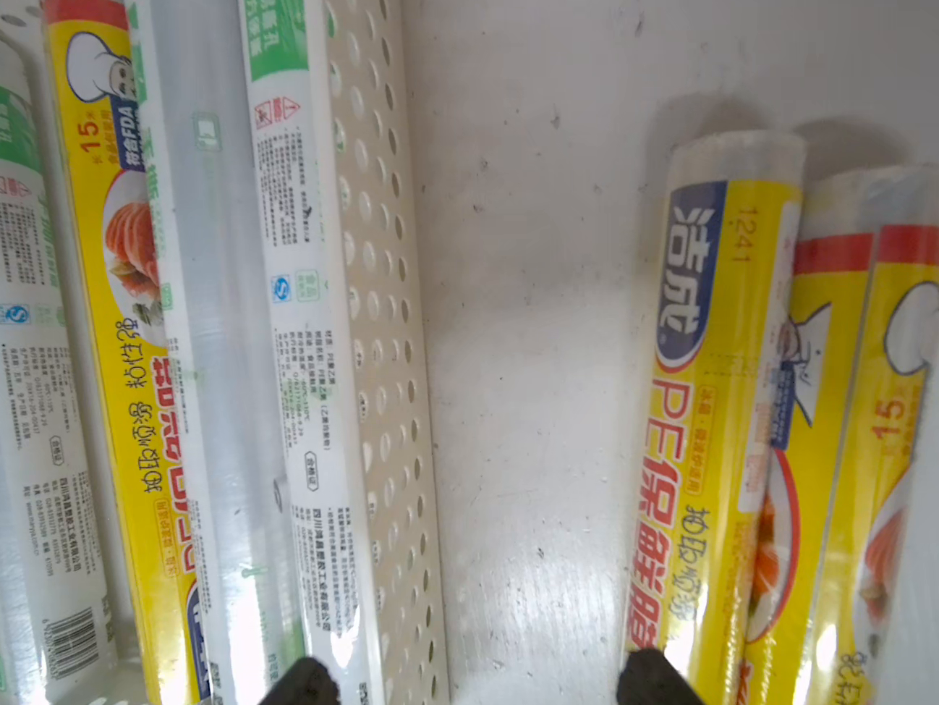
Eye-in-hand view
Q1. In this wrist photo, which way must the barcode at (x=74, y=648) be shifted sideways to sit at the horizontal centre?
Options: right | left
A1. right

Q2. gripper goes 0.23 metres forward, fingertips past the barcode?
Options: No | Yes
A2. Yes

